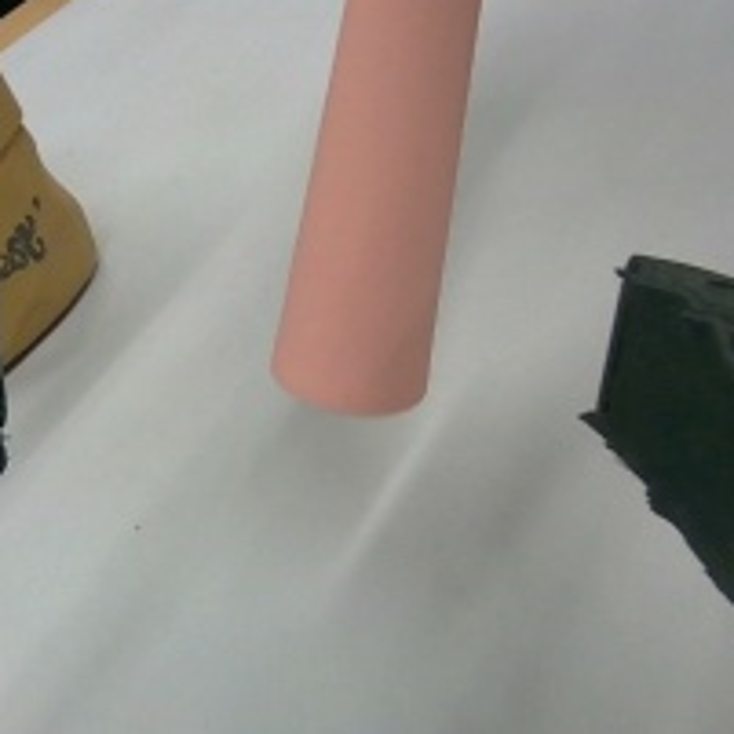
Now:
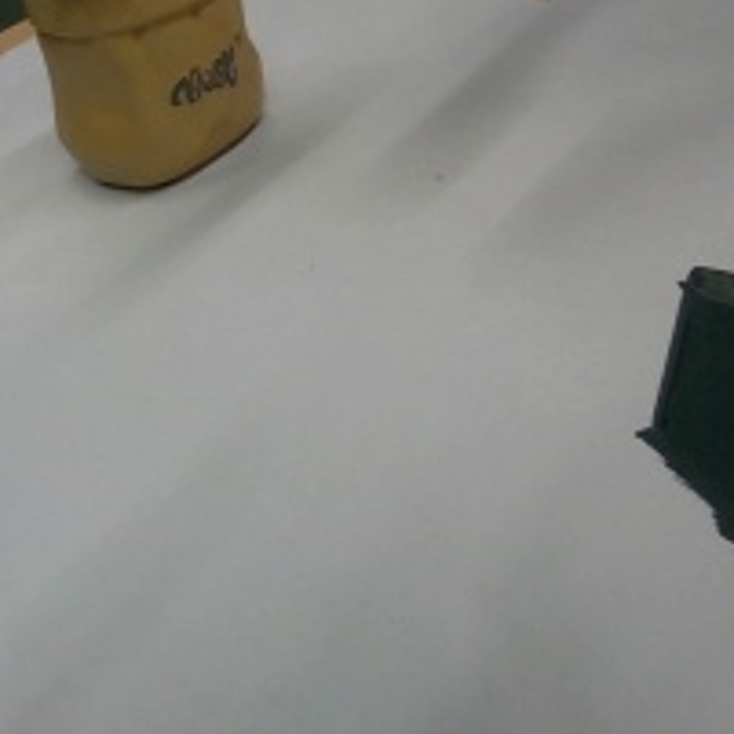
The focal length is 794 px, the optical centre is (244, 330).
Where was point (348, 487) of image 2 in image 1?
out of view
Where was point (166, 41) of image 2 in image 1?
out of view
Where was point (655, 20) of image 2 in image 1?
[552, 90]
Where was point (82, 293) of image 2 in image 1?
out of view
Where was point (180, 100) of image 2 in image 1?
out of view
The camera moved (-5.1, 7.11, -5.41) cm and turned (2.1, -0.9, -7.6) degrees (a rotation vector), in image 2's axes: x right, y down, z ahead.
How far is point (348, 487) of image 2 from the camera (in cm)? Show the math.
Same point in image 1: out of view, so can't triangulate
Estimated depth: about 18.2 cm
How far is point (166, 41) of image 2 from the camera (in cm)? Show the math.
Same point in image 1: out of view, so can't triangulate
Estimated depth: about 27.0 cm
